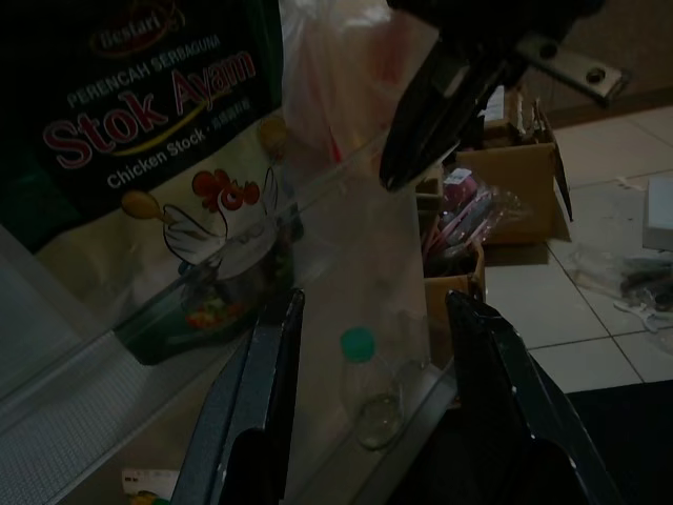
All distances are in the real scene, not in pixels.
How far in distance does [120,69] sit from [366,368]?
318mm

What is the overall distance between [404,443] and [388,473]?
0.037 metres

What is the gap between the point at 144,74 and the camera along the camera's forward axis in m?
0.165

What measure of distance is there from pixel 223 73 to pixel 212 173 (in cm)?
4.5

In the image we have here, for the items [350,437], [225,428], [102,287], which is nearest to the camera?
[225,428]

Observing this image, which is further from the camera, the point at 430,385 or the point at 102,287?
the point at 430,385

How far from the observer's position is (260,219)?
0.221 metres

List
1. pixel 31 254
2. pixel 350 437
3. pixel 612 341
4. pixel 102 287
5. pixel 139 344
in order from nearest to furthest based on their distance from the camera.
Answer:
pixel 31 254, pixel 102 287, pixel 139 344, pixel 350 437, pixel 612 341

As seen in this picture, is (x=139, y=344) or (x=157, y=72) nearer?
(x=157, y=72)

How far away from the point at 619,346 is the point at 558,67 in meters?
0.962

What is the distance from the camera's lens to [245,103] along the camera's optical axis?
20.4 centimetres

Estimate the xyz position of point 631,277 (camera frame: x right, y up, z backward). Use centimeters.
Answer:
(71.3, -6.7, -103.1)

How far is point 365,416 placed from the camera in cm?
43.1

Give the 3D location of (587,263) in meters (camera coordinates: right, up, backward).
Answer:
(0.638, -0.035, -1.089)

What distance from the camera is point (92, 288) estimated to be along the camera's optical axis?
0.180 m

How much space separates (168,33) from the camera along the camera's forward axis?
166 millimetres

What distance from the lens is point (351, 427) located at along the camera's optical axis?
1.733 feet

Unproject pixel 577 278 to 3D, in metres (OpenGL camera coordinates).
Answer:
(0.598, -0.071, -1.061)

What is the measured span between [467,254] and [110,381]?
70.5cm

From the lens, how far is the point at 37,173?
15.0 centimetres

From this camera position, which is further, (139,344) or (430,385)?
(430,385)

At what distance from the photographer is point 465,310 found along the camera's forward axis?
99 millimetres

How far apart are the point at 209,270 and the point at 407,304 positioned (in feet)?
1.277
